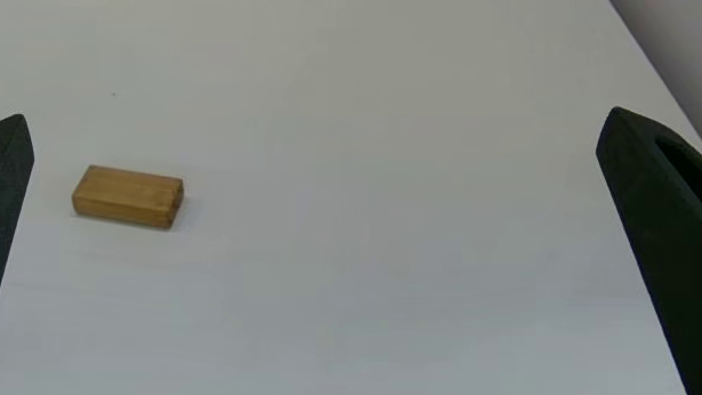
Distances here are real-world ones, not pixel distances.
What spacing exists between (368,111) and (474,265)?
0.145 m

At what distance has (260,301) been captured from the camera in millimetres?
368

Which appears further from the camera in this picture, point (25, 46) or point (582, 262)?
point (25, 46)

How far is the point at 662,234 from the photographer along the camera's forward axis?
11.2 centimetres

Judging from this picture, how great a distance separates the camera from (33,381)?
320 mm

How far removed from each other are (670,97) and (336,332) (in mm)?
311

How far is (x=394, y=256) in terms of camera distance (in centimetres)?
39.8

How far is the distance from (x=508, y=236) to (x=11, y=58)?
1.225 feet

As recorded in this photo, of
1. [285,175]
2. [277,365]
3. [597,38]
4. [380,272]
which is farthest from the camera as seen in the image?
[597,38]

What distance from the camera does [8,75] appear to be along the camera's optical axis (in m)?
0.501

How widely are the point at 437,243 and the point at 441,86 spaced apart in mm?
155

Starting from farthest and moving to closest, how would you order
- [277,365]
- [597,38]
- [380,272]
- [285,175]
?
[597,38]
[285,175]
[380,272]
[277,365]

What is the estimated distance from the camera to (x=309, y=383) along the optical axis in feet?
1.101

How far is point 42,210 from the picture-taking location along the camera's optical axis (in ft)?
1.321

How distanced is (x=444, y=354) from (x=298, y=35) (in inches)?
11.80

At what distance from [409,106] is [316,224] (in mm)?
131

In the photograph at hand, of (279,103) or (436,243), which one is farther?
(279,103)

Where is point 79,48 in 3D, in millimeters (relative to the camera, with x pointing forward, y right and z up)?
(535, -207, 113)

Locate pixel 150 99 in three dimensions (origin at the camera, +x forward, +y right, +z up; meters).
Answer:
(0.490, -0.138, 0.067)

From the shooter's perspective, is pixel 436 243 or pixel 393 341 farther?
pixel 436 243

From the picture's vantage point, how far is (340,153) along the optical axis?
460 millimetres

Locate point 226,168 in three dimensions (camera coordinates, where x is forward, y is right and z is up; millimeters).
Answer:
(442, -76, 18)

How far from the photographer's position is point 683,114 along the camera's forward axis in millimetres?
517
